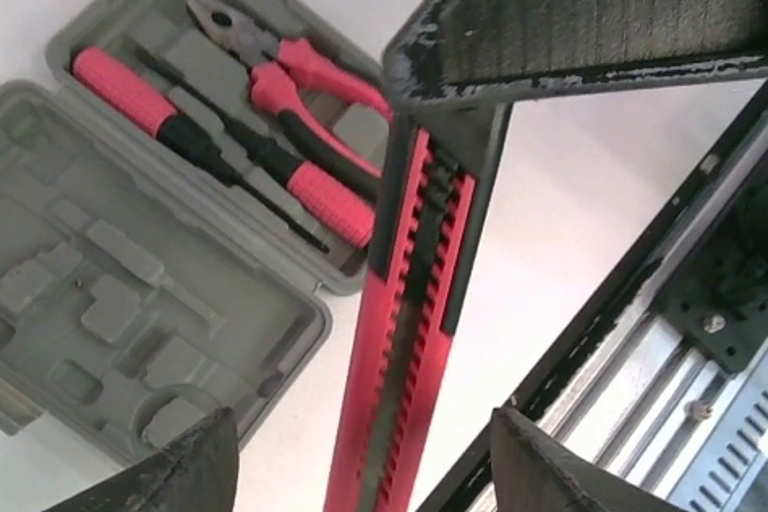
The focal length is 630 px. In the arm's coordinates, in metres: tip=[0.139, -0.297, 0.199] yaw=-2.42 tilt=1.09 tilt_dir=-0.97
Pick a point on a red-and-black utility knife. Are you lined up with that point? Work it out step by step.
Red-and-black utility knife: pixel (430, 211)
Going straight down, the gripper lands at: (354, 431)
Gap right in the picture ≈ 0.010 m
Gap up in the picture ≈ 0.046 m
Picture right, in the arm's axes = (cos(yaw), sin(yaw)) = (cos(-2.42), sin(-2.42)) = (-0.751, -0.661)
Picture up, in the arm's axes = (-sin(yaw), cos(yaw)) = (0.661, -0.751)
Move = gap right × picture right + gap up × picture up = 0.010 × (-0.751, -0.661) + 0.046 × (0.661, -0.751) = (0.023, -0.041) m
Goal = tip + move = (0.139, -0.297) + (0.023, -0.041) = (0.162, -0.338) m
Distance to move = √(0.023² + (-0.041)²) = 0.047 m
Lined up (within 0.02 m)? 0.047 ≥ 0.02, so no
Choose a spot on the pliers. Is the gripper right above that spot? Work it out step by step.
Pliers: pixel (287, 65)
Going straight down, the gripper lands at: (354, 431)
Gap right in the picture ≈ -0.008 m
Gap up in the picture ≈ 0.208 m
Picture right, in the arm's axes = (cos(yaw), sin(yaw)) = (cos(-2.42), sin(-2.42)) = (-0.751, -0.661)
Picture up, in the arm's axes = (-sin(yaw), cos(yaw)) = (0.661, -0.751)
Move = gap right × picture right + gap up × picture up = -0.008 × (-0.751, -0.661) + 0.208 × (0.661, -0.751) = (0.143, -0.151) m
Goal = tip + move = (0.139, -0.297) + (0.143, -0.151) = (0.282, -0.448) m
Distance to move = √(0.143² + (-0.151)²) = 0.208 m
Lined up (within 0.02 m)? 0.208 ≥ 0.02, so no
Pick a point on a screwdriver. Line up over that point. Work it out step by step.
Screwdriver: pixel (99, 72)
Going straight down, the gripper lands at: (354, 431)
Gap right in the picture ≈ -0.102 m
Gap up in the picture ≈ 0.190 m
Picture right, in the arm's axes = (cos(yaw), sin(yaw)) = (cos(-2.42), sin(-2.42)) = (-0.751, -0.661)
Picture up, in the arm's axes = (-sin(yaw), cos(yaw)) = (0.661, -0.751)
Move = gap right × picture right + gap up × picture up = -0.102 × (-0.751, -0.661) + 0.190 × (0.661, -0.751) = (0.202, -0.075) m
Goal = tip + move = (0.139, -0.297) + (0.202, -0.075) = (0.341, -0.372) m
Distance to move = √(0.202² + (-0.075)²) = 0.215 m
Lined up before the move (within 0.02 m)? 0.215 ≥ 0.02, so no
